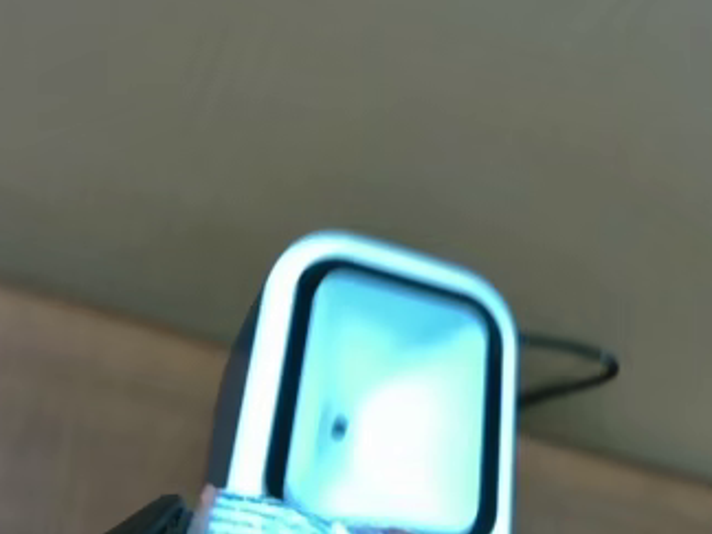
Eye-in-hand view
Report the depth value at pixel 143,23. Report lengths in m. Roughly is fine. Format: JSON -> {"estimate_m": 0.22}
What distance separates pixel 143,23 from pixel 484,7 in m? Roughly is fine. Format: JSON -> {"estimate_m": 0.10}
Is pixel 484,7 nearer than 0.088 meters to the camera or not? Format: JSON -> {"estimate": false}
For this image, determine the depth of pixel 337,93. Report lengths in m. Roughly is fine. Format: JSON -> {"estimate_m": 0.23}
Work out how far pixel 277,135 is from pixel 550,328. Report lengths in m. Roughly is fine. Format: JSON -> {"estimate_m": 0.15}
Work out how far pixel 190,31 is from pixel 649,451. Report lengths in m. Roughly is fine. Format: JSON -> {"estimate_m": 0.31}
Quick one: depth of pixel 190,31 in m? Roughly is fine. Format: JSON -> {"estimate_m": 0.22}
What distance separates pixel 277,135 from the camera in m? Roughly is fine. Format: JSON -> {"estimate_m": 0.25}
